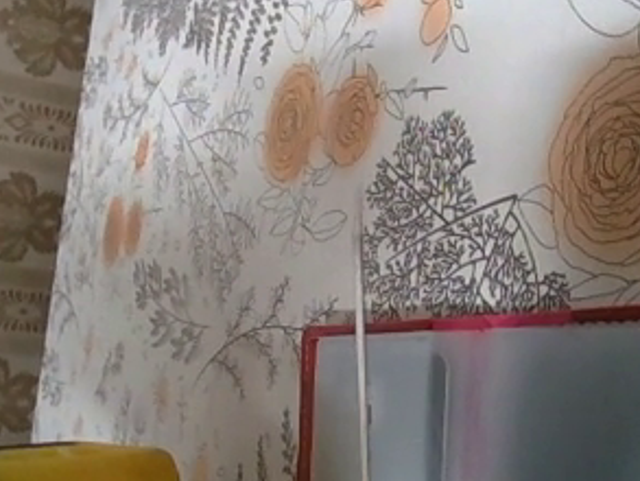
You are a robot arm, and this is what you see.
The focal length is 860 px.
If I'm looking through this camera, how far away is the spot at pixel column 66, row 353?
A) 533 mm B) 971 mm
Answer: A
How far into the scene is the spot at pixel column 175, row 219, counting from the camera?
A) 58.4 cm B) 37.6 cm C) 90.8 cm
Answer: B
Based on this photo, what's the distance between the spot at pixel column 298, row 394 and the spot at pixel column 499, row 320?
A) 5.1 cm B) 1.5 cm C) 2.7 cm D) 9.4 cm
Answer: D
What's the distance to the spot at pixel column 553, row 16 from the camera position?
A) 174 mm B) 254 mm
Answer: A
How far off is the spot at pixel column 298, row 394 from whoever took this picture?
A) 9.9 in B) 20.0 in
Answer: A
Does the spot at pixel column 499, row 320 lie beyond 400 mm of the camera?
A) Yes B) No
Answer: B
